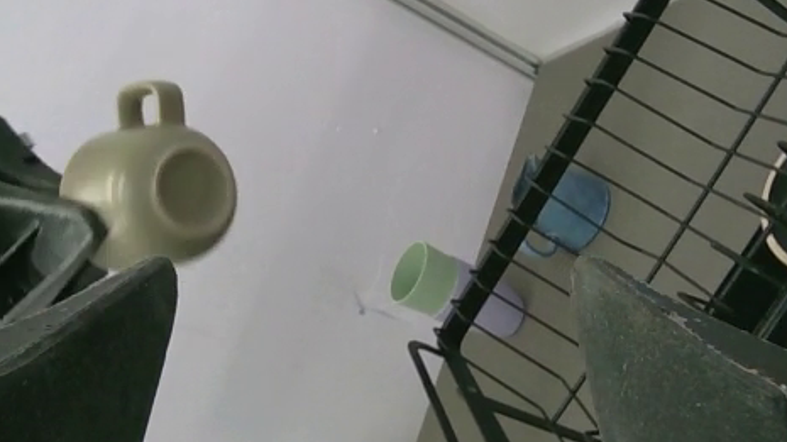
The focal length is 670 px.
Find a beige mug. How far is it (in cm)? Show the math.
Position in the image: (158, 182)
Edges: (89, 207), (215, 144)
Size in the image = sqrt((215 - 89)**2 + (207 - 144)**2) = 141 px
Actual size ~ 5.6 cm
Depth = focal length * actual size / size in the image = 670 * 5.6 / 141 = 26.6 cm
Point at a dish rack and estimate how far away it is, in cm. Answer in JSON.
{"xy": [687, 112], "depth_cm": 68.9}
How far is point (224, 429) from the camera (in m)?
0.881
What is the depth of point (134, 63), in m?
0.885
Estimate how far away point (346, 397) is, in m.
0.945
